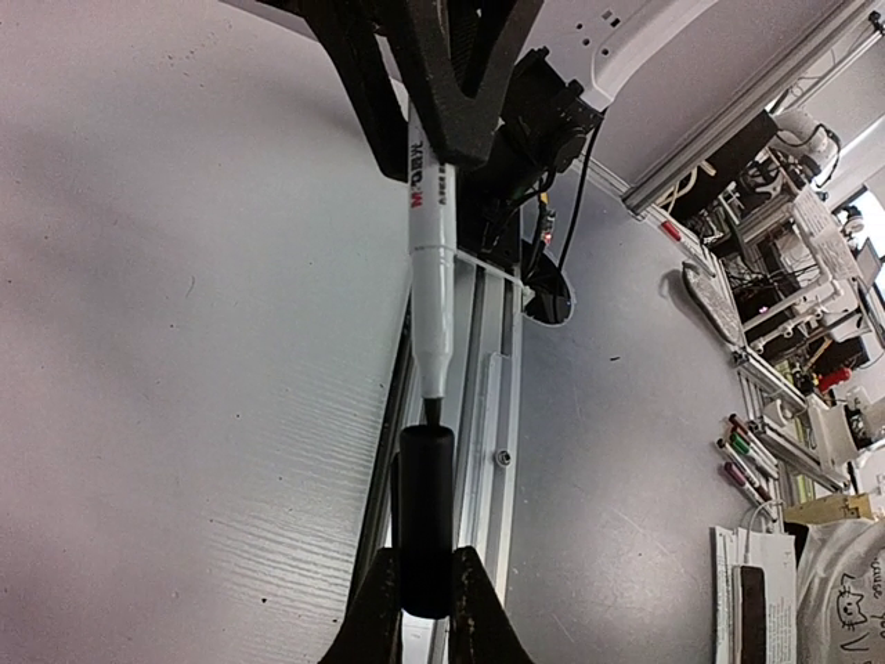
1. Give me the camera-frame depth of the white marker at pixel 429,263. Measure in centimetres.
9.2 centimetres
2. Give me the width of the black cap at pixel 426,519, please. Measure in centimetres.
1.1 centimetres
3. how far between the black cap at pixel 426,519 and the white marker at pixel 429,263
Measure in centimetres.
5.1 centimetres
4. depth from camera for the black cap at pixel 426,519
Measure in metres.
0.088 metres
